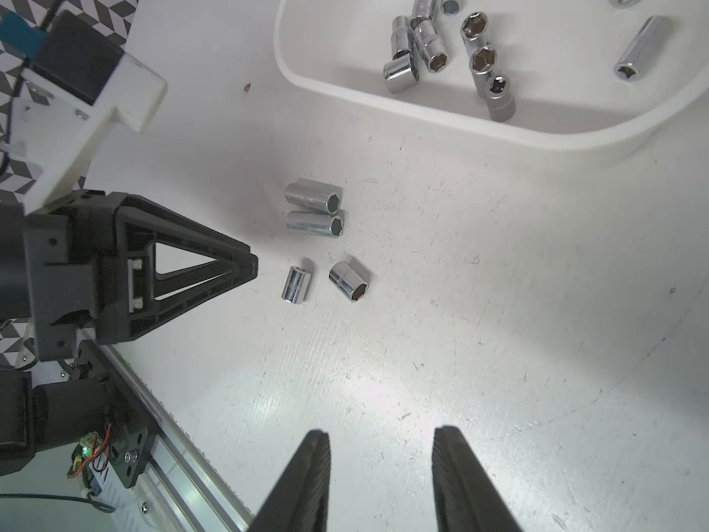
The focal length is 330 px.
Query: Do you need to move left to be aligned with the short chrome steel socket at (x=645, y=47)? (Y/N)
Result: N
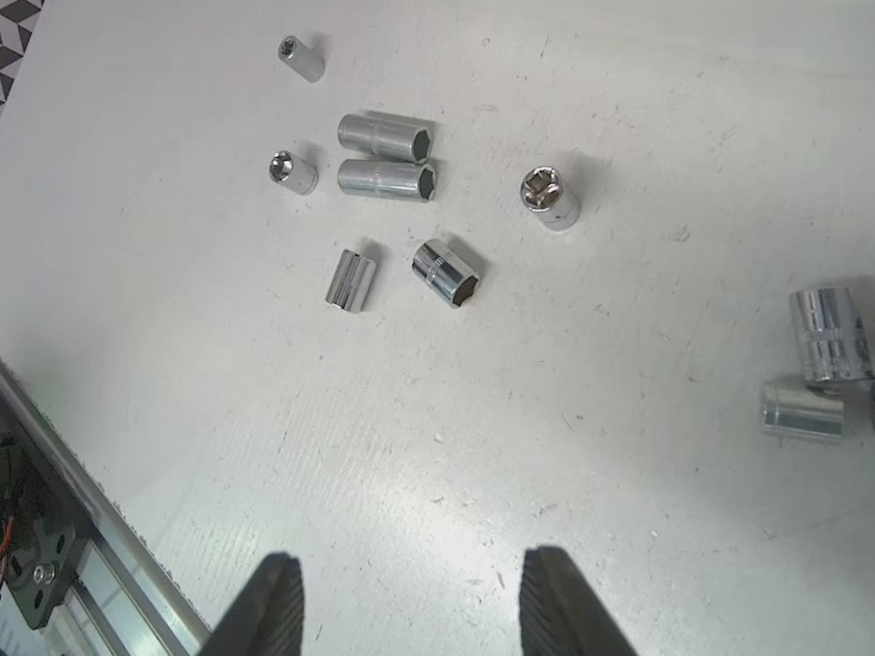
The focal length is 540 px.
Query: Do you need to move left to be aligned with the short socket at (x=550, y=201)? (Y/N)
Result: N
